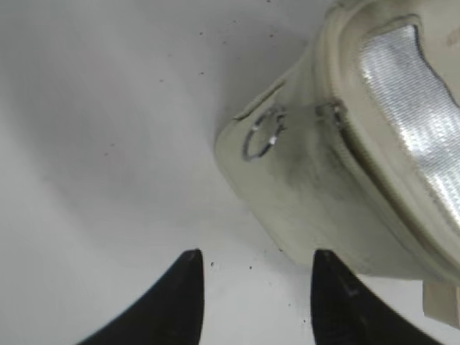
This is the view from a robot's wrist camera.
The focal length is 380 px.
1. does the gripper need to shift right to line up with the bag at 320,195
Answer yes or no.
Yes.
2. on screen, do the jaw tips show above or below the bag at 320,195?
Below.
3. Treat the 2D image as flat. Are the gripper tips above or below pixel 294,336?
Above.
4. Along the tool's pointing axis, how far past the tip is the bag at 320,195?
7.2 cm.
